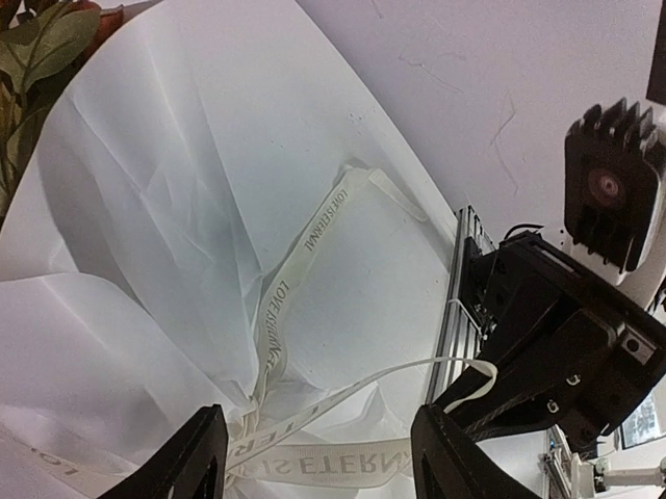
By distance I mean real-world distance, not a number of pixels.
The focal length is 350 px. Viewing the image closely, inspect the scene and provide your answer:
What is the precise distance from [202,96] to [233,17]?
19.3 centimetres

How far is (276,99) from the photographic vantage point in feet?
1.274

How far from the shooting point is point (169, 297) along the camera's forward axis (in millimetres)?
120

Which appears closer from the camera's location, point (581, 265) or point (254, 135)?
point (581, 265)

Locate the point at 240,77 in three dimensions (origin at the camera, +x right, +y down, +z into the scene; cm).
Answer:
(-9.2, -18.3, 35.6)

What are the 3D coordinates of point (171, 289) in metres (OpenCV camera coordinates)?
(-0.055, 0.017, 0.119)

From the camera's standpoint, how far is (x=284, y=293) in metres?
0.281

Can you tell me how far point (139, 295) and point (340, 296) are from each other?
0.232 metres

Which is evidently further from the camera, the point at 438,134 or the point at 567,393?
the point at 438,134

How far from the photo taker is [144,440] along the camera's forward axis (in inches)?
4.27

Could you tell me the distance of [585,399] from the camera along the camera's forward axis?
11.6 cm

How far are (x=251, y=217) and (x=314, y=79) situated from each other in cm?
30.0

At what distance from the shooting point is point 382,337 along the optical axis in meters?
0.353

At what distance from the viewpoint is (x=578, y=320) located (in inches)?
4.31

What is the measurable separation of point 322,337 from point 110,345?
20.8cm

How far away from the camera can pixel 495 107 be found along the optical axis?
1.936 ft

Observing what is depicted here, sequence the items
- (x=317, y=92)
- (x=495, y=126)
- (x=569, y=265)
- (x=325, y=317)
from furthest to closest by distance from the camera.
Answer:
(x=495, y=126)
(x=317, y=92)
(x=325, y=317)
(x=569, y=265)
